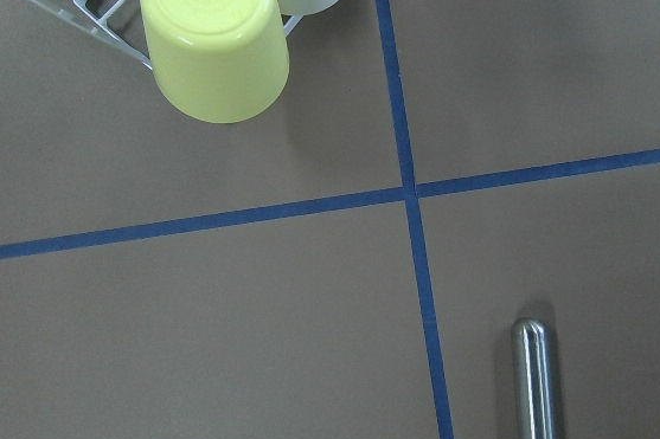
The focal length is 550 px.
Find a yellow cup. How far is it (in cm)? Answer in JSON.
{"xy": [215, 31], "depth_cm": 23.8}
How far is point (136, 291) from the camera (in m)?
0.391
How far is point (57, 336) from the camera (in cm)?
39.1
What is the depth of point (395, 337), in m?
0.389
